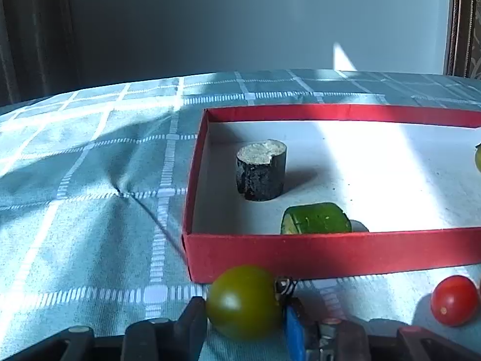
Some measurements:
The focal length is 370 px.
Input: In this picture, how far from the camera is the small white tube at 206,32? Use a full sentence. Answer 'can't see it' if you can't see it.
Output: can't see it
Input: Jaw opening for the dark cut chunk at 261,169? Use a full sentence. Answer 'can't see it' if you can't see it.
Output: The span of the dark cut chunk at 261,169 from edge to edge is 33 mm.
Input: Locate a checked blue tablecloth with one point. Answer 'can't see it' if you can't see it.
Output: 36,209
Input: At which pixel can you see a red tray, and how far away, in millimetres? Answer 'can't see it' if you can't see it.
Output: 355,251, 179 mm
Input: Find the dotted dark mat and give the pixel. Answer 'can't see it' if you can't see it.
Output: can't see it
